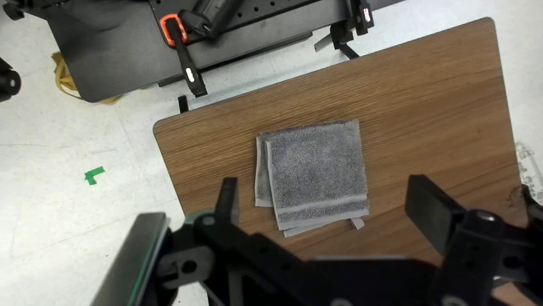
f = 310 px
Quick one: depth of the spot at pixel [277, 236]? Answer in a sentence.
I'd estimate 583 mm.

Looking at this photo, what's the depth of the spot at pixel [282, 149]? Answer in a sentence.
The spot at pixel [282, 149] sits about 544 mm away.

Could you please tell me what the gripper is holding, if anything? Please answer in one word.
Nothing

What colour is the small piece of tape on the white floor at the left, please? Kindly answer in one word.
Green

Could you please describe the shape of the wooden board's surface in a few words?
Rectangular with rounded corners

Measure the straight-line distance from the spot at pixel [277, 236] to the towel at [316, 174]. Tell me briefly.
~138 mm

Which is nearer to us in this shot, the spot at pixel [94, 191] or the spot at pixel [516, 192]? Tell me briefly.
The spot at pixel [516, 192], I think.

